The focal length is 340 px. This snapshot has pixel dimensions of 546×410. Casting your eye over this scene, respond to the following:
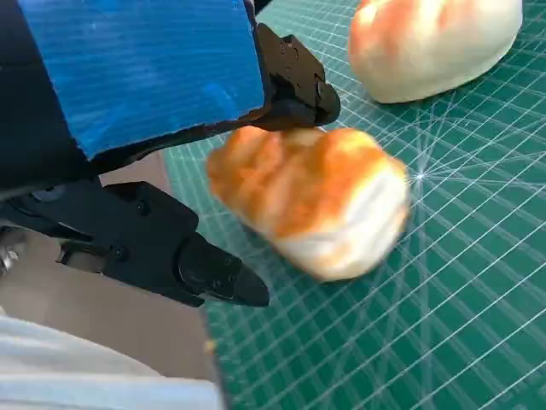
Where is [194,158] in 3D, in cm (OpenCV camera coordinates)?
(-6.9, -4.3, 29.8)

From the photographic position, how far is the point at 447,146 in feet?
0.54

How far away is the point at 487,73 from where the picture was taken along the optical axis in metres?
0.18

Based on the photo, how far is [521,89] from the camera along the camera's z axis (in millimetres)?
161

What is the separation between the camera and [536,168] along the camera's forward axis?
0.14m

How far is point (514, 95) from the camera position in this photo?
162mm

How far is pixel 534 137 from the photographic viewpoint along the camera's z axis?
0.478 ft

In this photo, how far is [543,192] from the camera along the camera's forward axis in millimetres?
133

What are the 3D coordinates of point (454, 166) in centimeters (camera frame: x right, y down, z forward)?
(8.7, -1.9, 15.8)

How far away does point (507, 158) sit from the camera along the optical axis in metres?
0.15

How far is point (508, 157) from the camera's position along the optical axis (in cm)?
14.7

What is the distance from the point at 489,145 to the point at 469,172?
0.053ft

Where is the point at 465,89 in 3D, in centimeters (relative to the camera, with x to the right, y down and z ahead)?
(10.5, -6.4, 17.9)
